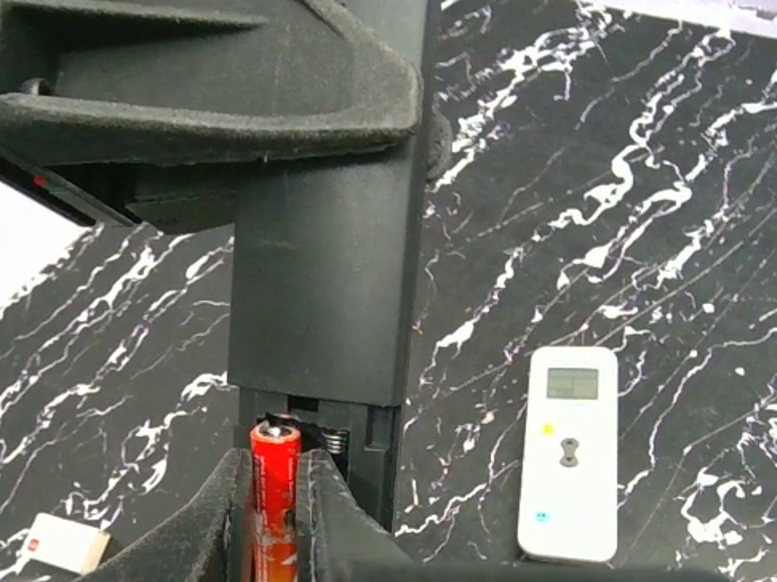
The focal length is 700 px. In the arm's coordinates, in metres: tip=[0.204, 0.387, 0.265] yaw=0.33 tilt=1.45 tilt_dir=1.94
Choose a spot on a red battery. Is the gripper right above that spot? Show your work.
Red battery: at (275, 440)
Where the gripper would land: (276, 466)
Offset right in the picture ≈ 0.005 m
Offset up in the picture ≈ -0.001 m
Picture right, in the arm's axes = (cos(yaw), sin(yaw)) = (cos(0.33), sin(0.33)) = (0.946, 0.324)
Picture up, in the arm's axes = (-sin(yaw), cos(yaw)) = (-0.324, 0.946)
Move = offset right × picture right + offset up × picture up = 0.005 × (0.946, 0.324) + (-0.001) × (-0.324, 0.946) = (0.005, 0.001) m
New position = tip + move = (0.204, 0.387) + (0.005, 0.001) = (0.209, 0.388) m
Distance to move = √(0.005² + 0.001²) = 0.005 m
Lined up (within 0.02 m)? 0.005 < 0.02, so yes
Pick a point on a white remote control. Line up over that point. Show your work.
White remote control: at (568, 490)
Where the gripper would land: (276, 466)
Offset right in the picture ≈ 0.075 m
Offset up in the picture ≈ 0.086 m, after correcting for the viewing angle (in raw pixels, the point is below the landing spot)
Picture right, in the arm's axes = (cos(yaw), sin(yaw)) = (cos(0.33), sin(0.33)) = (0.946, 0.324)
Picture up, in the arm's axes = (-sin(yaw), cos(yaw)) = (-0.324, 0.946)
Move = offset right × picture right + offset up × picture up = 0.075 × (0.946, 0.324) + 0.086 × (-0.324, 0.946) = (0.043, 0.106) m
New position = tip + move = (0.204, 0.387) + (0.043, 0.106) = (0.247, 0.493) m
Distance to move = √(0.043² + 0.106²) = 0.114 m
Lined up already (within 0.02 m)? 0.114 ≥ 0.02, so no
